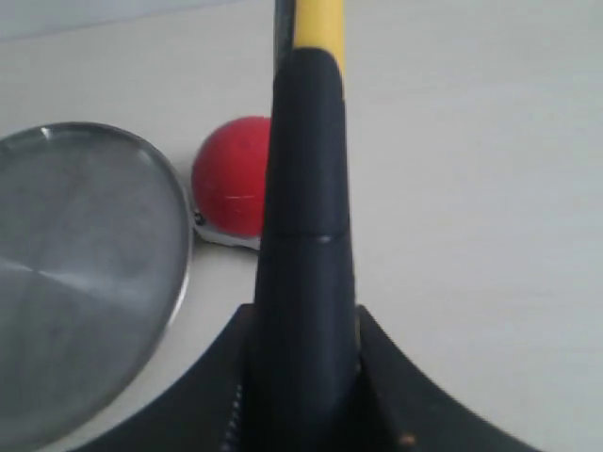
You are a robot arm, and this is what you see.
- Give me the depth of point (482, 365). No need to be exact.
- 11 in
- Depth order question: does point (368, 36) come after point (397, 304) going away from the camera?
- yes
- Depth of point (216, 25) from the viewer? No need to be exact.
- 20 in
